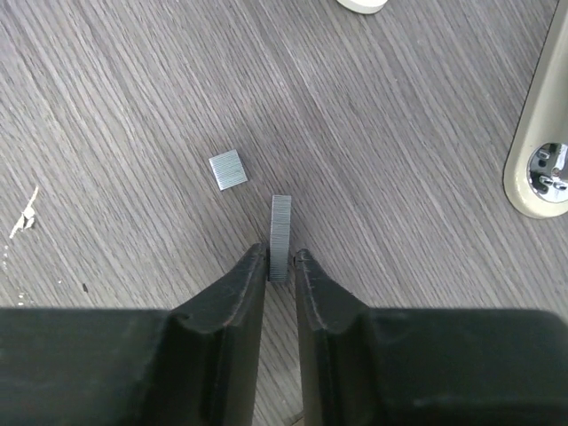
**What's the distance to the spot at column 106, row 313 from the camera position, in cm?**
About 3.4 centimeters.

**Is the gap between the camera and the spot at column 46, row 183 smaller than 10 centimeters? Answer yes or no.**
No

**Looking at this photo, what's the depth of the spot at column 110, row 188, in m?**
I'd say 0.147 meters.

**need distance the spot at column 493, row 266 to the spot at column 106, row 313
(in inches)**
My estimate is 7.0 inches.

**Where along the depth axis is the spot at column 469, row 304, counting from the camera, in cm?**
Roughly 16.4 centimeters.

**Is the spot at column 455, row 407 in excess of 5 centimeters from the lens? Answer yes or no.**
No

